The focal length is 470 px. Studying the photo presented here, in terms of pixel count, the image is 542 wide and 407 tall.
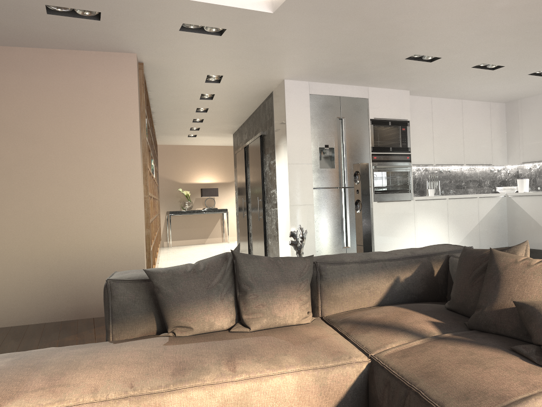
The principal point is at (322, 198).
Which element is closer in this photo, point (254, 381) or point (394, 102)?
point (254, 381)

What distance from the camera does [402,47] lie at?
4.63 metres

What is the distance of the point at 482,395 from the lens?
1.41 metres

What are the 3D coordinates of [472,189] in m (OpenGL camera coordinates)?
(2.53, 0.15, -7.86)

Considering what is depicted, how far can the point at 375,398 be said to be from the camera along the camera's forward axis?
178 cm

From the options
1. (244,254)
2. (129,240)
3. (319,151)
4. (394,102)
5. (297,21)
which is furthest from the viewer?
(394,102)

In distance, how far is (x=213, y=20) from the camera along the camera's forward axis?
12.4 ft

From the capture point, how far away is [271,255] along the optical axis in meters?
6.74

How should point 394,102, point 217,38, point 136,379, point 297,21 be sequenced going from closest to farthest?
1. point 136,379
2. point 297,21
3. point 217,38
4. point 394,102

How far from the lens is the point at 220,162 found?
475 inches

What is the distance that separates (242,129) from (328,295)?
677 cm

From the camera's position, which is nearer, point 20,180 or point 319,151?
point 20,180

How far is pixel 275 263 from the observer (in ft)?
7.66

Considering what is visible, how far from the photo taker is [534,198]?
6939 millimetres

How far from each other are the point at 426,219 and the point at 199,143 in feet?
22.2

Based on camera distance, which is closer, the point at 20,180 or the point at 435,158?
the point at 20,180

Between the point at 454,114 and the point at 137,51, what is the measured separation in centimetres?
476

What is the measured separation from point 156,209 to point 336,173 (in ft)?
15.5

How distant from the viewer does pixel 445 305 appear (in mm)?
2424

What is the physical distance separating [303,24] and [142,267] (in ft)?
8.89

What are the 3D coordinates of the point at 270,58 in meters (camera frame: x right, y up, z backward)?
(-0.53, 1.45, -4.83)

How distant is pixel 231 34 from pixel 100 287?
2.63 metres

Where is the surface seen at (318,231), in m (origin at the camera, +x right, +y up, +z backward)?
(-0.05, -0.42, -5.87)
